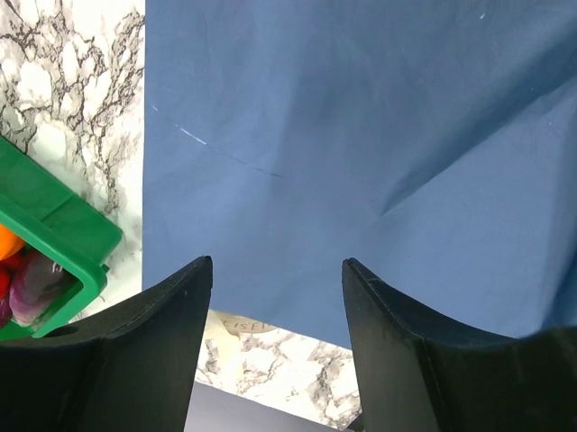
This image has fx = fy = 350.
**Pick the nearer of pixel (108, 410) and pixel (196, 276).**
Pixel (108, 410).

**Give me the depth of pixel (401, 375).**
7.1 cm.

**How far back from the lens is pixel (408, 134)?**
21.4 cm.

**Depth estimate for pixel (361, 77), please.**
20.1 cm.

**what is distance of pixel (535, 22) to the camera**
17.5 cm.

